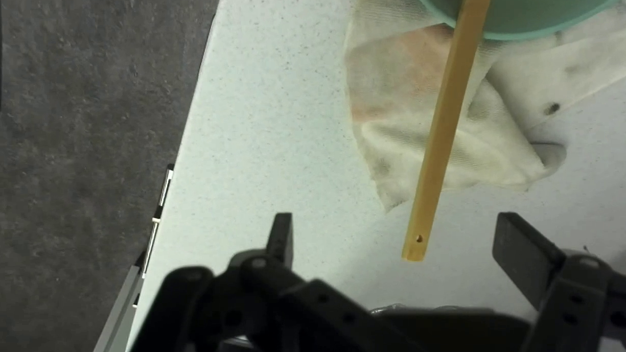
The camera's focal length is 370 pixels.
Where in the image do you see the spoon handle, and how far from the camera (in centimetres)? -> x=443, y=131, 24.2 centimeters
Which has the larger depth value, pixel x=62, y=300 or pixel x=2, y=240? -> pixel x=62, y=300
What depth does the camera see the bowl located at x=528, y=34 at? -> around 25.8 centimeters
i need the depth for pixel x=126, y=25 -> around 121.7 centimeters
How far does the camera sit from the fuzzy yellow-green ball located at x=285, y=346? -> fuzzy yellow-green ball not visible
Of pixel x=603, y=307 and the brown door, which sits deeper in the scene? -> brown door not visible
